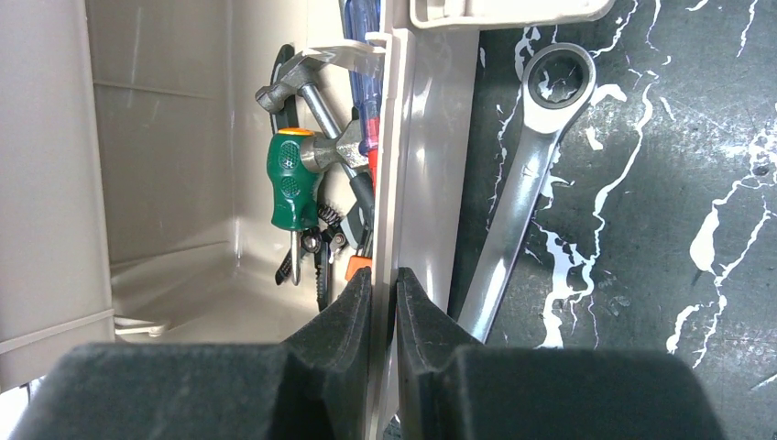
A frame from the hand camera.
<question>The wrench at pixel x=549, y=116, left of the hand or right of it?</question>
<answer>That's right.</answer>
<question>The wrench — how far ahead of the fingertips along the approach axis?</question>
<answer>Roughly 0.08 meters.</answer>
